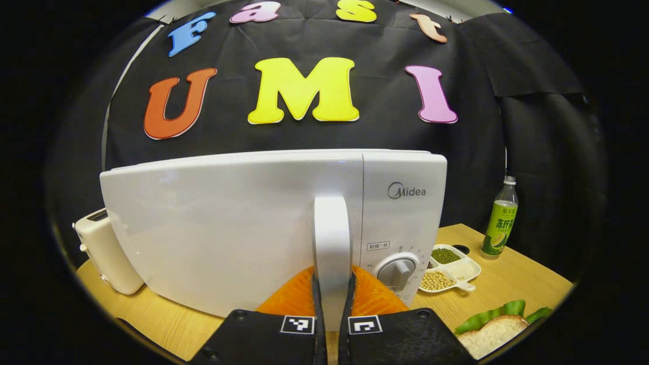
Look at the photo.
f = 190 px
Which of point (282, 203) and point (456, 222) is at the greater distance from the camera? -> point (456, 222)
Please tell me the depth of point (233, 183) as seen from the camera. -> 12.4cm
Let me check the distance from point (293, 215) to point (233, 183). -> 5.1cm
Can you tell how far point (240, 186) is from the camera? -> 12.5cm
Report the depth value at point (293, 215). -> 13.1cm
